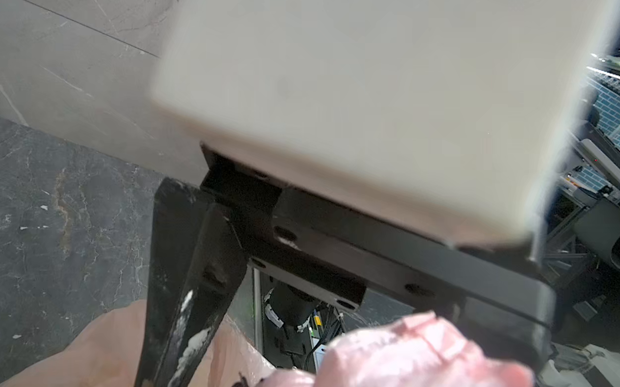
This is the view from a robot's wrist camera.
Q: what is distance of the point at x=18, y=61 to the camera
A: 0.529 m.
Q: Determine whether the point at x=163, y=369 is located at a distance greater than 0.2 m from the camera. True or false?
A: False.
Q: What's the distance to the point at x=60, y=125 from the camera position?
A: 0.596 m.
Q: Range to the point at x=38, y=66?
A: 0.541 m.
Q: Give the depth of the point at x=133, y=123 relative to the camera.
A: 0.624 m.
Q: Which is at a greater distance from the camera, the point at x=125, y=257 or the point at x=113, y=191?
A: The point at x=113, y=191.
